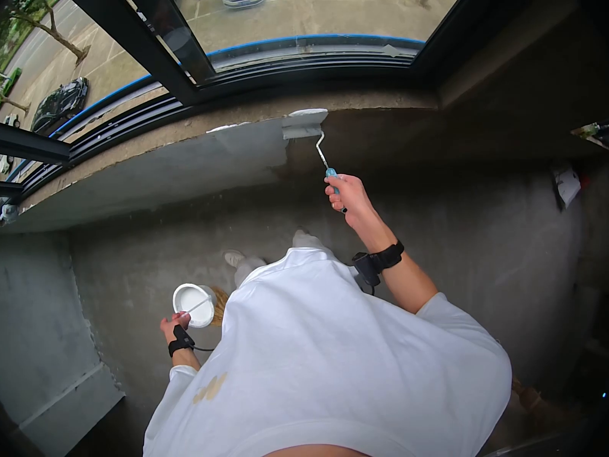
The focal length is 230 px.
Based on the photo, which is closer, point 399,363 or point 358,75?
point 399,363

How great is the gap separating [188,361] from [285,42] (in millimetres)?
926

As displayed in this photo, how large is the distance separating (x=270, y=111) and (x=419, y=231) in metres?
1.687

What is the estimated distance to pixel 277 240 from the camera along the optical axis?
1670mm

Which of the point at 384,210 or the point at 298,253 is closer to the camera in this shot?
the point at 298,253

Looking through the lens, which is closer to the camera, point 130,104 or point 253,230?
point 130,104

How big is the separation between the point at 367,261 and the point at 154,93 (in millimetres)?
759

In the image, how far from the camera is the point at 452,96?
20.08 inches

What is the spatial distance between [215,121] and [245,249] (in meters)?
1.225

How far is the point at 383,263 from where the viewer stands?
1.420 ft

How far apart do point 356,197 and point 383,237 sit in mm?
93

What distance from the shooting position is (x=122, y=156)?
0.523m

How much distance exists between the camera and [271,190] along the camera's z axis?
1.709 metres

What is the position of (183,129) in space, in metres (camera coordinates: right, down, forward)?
(-0.327, -0.268, 0.531)

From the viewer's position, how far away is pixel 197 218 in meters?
1.705

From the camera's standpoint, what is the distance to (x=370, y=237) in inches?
17.33

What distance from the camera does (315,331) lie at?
0.284 metres

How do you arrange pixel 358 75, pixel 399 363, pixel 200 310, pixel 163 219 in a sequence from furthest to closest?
pixel 163 219 → pixel 200 310 → pixel 358 75 → pixel 399 363

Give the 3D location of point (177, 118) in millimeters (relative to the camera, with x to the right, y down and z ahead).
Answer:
(-343, -298, 514)

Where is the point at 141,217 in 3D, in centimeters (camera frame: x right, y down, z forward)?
(-140.0, -7.9, 165.4)

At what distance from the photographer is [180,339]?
50.4 cm

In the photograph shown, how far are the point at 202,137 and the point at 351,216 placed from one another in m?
0.439

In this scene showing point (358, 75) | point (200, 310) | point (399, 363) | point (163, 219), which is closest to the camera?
point (399, 363)
